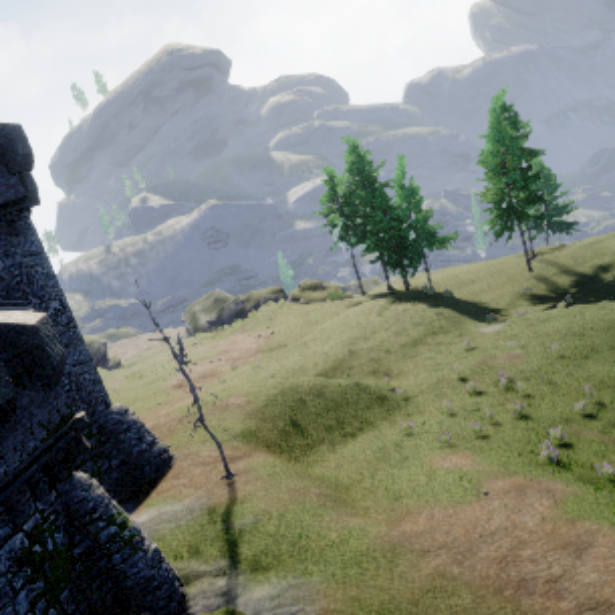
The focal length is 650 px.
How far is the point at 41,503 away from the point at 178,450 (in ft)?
43.1

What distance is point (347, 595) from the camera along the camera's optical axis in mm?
18027

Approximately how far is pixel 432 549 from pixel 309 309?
139 ft

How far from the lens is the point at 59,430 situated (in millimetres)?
17191

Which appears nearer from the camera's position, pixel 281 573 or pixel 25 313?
pixel 25 313

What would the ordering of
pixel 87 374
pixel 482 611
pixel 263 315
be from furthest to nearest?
pixel 263 315 → pixel 87 374 → pixel 482 611

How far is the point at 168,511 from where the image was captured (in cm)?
2390

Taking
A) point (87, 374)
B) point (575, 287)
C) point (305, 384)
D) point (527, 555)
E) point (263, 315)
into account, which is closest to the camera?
point (527, 555)

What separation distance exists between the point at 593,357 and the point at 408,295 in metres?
18.3

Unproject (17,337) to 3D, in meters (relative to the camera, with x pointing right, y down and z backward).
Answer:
(-7.74, 0.86, -16.57)

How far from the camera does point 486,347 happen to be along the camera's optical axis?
36534mm

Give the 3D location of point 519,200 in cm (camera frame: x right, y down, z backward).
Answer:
(1571, -774, -5084)

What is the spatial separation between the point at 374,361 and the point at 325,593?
70.7 ft

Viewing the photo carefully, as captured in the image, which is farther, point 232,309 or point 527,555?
point 232,309

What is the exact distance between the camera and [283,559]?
20.1 m

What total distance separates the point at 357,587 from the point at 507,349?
67.0 feet

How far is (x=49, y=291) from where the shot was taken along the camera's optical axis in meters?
26.3

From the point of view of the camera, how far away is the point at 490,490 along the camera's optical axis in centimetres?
2154

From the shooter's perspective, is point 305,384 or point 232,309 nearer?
point 305,384

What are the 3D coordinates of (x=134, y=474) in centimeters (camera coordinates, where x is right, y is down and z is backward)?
(-766, 743, -2726)

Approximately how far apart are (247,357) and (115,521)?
34.3 metres

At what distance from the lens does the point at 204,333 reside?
77.7m

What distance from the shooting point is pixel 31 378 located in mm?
16671
